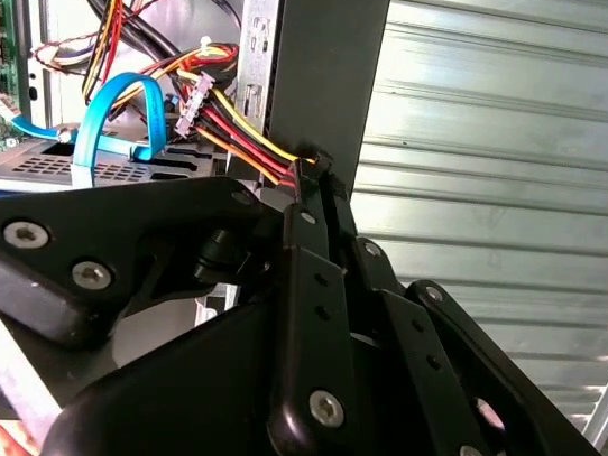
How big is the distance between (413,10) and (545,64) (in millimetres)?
115

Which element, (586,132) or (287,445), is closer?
(287,445)

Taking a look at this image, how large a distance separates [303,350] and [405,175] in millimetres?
308

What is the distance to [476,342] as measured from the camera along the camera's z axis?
110mm

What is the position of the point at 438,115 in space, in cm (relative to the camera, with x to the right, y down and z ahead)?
(10.4, -8.7, 34.9)

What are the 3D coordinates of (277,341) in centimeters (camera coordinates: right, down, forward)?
(-0.5, 2.0, 7.8)

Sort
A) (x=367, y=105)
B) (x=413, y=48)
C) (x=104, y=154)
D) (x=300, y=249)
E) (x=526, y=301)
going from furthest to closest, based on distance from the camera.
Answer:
1. (x=526, y=301)
2. (x=413, y=48)
3. (x=104, y=154)
4. (x=367, y=105)
5. (x=300, y=249)

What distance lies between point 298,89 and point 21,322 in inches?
4.64

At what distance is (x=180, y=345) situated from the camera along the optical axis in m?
0.072

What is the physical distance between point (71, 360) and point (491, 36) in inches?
14.04

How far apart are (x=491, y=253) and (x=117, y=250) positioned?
15.20 inches

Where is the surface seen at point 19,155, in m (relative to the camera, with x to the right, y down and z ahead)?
(-0.145, -0.037, 0.217)

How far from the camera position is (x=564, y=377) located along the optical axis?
483 millimetres

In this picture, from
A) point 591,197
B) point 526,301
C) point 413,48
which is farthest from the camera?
point 526,301

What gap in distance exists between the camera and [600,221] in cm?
40.9

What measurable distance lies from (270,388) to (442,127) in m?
0.322

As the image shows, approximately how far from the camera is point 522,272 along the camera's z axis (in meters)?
0.420

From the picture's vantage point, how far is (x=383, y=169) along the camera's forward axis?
0.360 m

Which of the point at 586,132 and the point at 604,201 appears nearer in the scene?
the point at 586,132

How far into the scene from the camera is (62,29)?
280 millimetres

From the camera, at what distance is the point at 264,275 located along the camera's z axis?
11.0 centimetres

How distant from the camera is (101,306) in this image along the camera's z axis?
6.7cm

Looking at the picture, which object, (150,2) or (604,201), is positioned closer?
(150,2)
